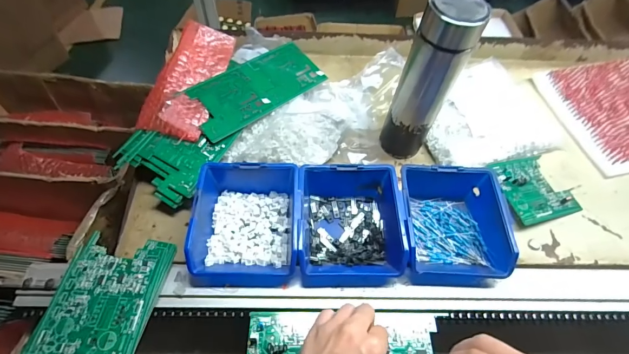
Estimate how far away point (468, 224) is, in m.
0.39
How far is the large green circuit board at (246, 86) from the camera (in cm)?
51.6
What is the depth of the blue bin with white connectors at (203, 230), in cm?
40.5
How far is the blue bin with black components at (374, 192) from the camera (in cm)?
40.9
